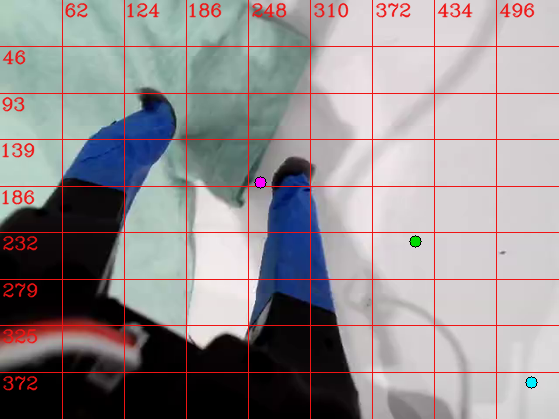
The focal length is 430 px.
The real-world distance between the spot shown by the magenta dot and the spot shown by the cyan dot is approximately 205 mm.
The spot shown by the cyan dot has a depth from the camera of 261 mm.
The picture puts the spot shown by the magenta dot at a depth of 276 mm.
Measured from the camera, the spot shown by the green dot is 257 mm away.
